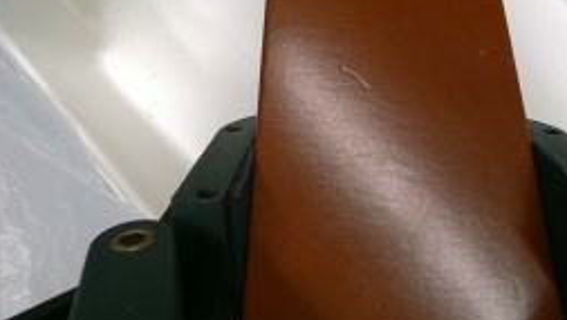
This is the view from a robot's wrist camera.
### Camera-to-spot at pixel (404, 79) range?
The z-distance from the camera to the spot at pixel (404, 79) is 9.0 centimetres.

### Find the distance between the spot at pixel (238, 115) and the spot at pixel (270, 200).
In the real scene, the spot at pixel (238, 115) and the spot at pixel (270, 200) are separated by 10.6 centimetres, point to point.

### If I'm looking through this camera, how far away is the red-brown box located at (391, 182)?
The range from the camera to the red-brown box located at (391, 182) is 8.3 centimetres.

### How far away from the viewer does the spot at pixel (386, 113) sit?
The spot at pixel (386, 113) appears at a camera distance of 8.8 centimetres.

